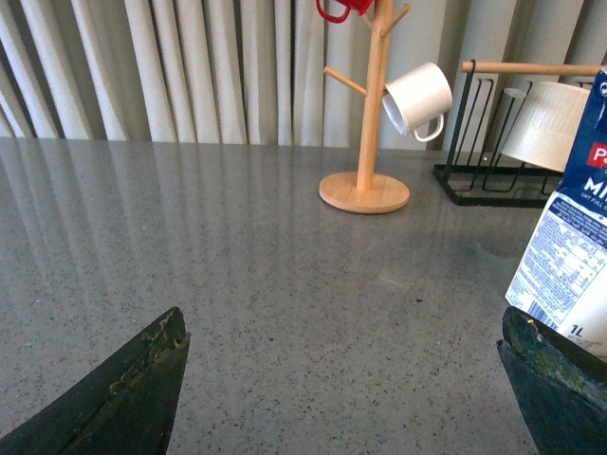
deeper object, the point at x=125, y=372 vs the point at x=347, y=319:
the point at x=347, y=319
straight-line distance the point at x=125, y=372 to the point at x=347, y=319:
261 mm
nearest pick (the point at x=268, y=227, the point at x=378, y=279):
the point at x=378, y=279
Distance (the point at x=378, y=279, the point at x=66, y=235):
349 mm
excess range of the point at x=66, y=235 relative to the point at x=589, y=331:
159 mm
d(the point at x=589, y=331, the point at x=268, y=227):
320 mm
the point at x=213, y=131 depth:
733 mm
